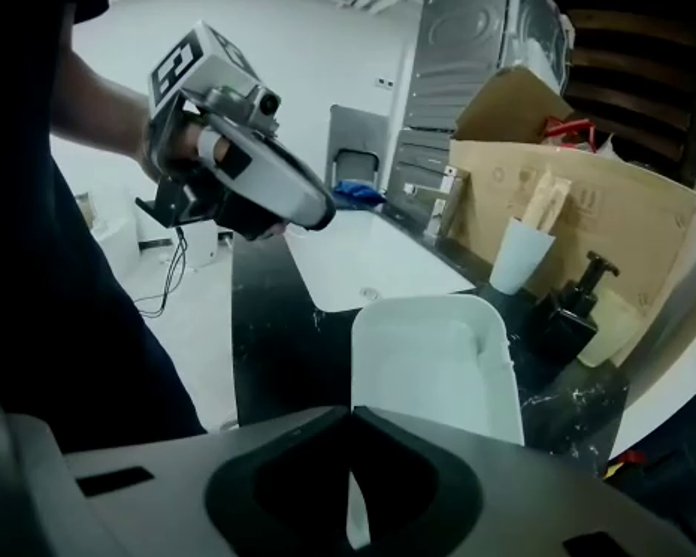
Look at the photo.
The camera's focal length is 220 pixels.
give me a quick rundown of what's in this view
A dark marbled counter has a white sink set into it, with an empty white plastic tub in front. To the right are a white cup holding light-coloured sticks, a black pump bottle and a large piece of cardboard. On the left, someone in dark clothes is holding a gripper device with a black-and-white marker on it.

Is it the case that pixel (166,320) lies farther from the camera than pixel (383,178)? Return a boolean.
False

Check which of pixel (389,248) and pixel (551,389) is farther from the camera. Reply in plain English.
Pixel (389,248) is the farther one.

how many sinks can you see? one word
One

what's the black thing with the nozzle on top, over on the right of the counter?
It's a black pump bottle, like a soap dispenser.

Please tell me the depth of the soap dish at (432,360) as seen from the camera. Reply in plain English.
Roughly 11.4 cm from the viewpoint.

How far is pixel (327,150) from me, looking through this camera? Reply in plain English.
211.3 cm or so.

